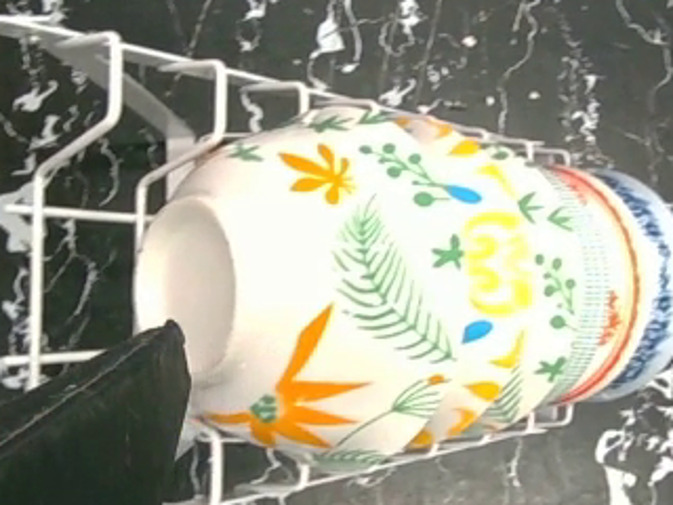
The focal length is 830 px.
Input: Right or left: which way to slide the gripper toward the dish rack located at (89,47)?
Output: left
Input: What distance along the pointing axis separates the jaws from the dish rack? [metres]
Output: 0.129
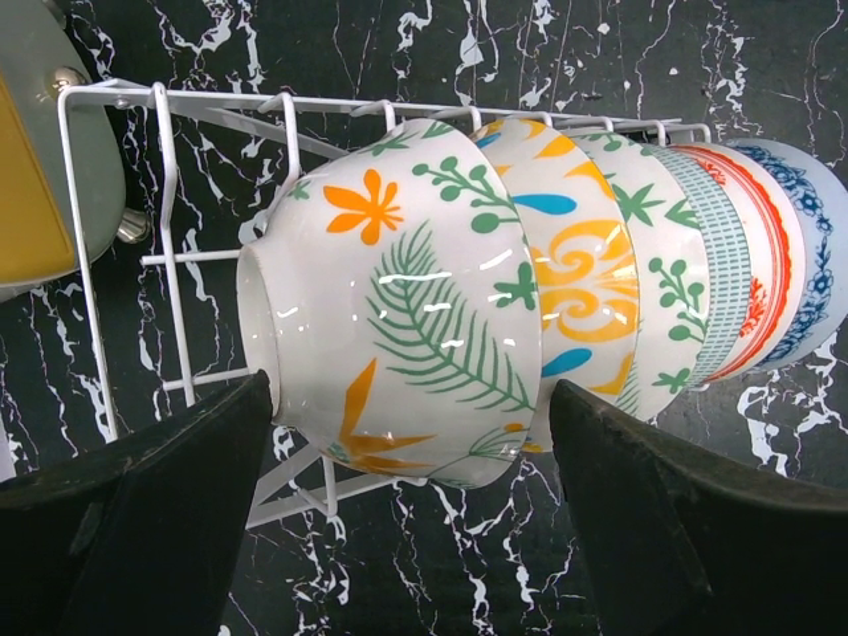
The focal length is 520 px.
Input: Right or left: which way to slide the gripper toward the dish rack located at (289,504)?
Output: left
